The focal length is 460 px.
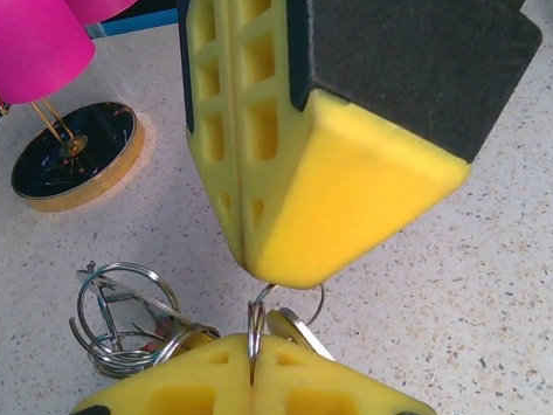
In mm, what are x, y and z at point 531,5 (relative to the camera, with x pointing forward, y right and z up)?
(465, 256, 203)

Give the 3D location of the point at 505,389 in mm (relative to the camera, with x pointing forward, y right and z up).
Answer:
(255, 123, -98)

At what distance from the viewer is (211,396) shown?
0.071 metres

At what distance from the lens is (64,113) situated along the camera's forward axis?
58.2 cm

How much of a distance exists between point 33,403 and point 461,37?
1.195 feet

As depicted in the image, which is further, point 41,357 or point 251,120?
point 41,357

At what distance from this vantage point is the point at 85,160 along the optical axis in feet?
1.529

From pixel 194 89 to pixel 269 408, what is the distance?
0.218 ft

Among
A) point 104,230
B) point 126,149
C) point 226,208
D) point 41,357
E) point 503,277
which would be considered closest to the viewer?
point 226,208

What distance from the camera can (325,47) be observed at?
0.063m

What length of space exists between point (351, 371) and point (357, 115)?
4.2cm

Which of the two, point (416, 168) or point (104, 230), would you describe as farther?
point (104, 230)

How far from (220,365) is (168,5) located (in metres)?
0.764

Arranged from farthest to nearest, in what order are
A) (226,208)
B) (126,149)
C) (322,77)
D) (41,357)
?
(126,149) > (41,357) > (226,208) > (322,77)

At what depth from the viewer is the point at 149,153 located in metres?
0.478

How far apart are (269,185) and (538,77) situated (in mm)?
407

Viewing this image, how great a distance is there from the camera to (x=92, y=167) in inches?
17.83

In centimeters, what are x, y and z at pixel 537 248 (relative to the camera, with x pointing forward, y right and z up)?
(30.1, 16.6, -2.6)

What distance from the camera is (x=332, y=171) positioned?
0.069 m

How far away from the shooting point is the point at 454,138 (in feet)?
0.249

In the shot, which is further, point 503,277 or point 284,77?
point 503,277

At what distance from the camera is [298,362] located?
0.079 m
